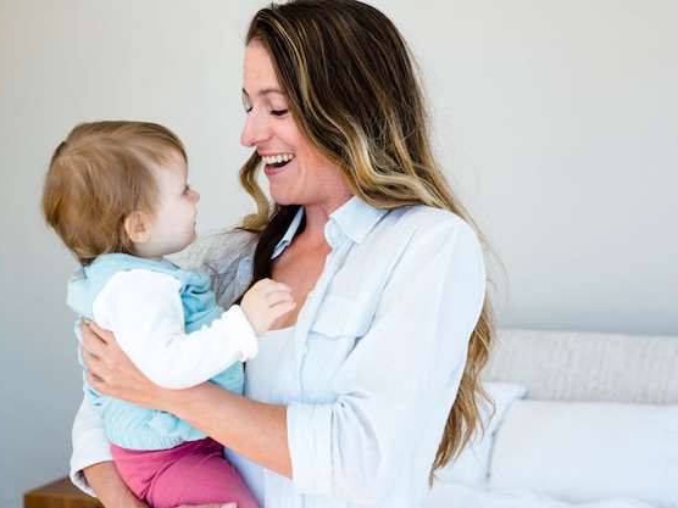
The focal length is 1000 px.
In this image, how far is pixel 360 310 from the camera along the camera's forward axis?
1400mm

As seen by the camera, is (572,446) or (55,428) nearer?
(572,446)

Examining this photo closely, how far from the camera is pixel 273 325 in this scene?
159 centimetres

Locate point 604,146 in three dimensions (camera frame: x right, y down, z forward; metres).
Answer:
(0.87, -0.35, 3.29)

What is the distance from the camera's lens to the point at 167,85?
379 centimetres

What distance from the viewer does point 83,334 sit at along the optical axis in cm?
147

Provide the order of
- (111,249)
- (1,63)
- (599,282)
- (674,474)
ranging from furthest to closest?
(1,63) > (599,282) > (674,474) > (111,249)

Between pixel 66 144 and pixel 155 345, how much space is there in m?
0.36

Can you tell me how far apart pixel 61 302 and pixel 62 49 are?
98 cm

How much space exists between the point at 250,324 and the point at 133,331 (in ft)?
0.52

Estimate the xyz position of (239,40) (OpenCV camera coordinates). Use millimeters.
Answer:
(-367, -788, 3701)

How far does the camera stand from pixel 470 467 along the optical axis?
118 inches

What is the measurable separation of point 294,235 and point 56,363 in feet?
7.94

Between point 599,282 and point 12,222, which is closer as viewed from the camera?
point 599,282

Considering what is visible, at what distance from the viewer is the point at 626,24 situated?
3221mm

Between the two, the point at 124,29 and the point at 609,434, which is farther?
the point at 124,29

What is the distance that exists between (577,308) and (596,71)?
79 cm

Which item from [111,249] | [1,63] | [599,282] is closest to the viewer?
[111,249]

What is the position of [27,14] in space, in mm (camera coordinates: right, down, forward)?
(-1212, -935, 3891)

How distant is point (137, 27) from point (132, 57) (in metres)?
0.12

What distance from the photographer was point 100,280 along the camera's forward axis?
4.63ft

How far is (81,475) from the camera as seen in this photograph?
64.8 inches

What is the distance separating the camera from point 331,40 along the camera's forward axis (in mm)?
1526
